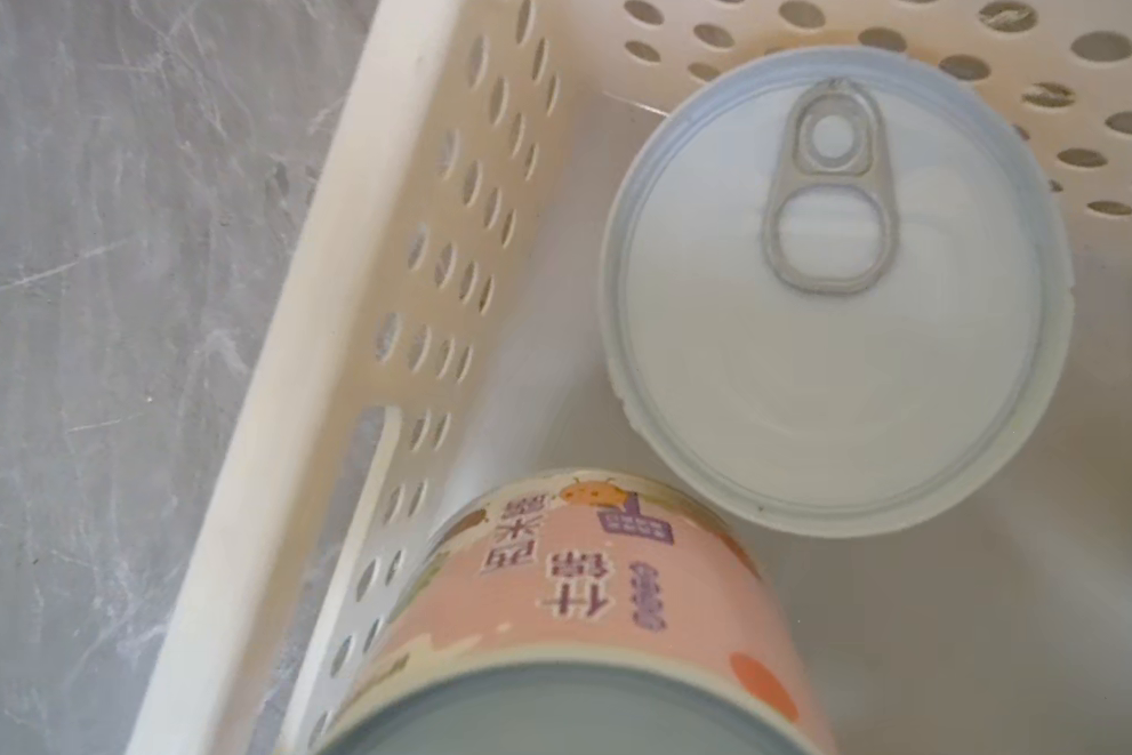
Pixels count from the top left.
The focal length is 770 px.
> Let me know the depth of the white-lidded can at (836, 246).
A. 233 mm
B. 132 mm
B.
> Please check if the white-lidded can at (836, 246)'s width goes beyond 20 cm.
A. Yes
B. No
B.
